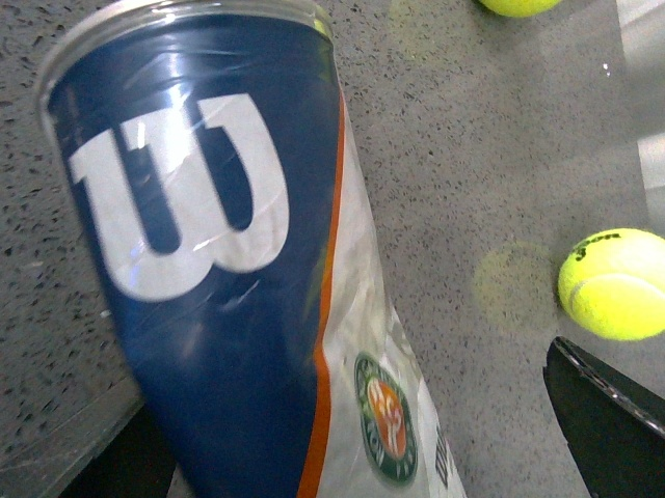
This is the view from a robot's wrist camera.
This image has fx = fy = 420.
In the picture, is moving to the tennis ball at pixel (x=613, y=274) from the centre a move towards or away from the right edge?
towards
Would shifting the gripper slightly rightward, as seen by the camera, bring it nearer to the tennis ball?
yes
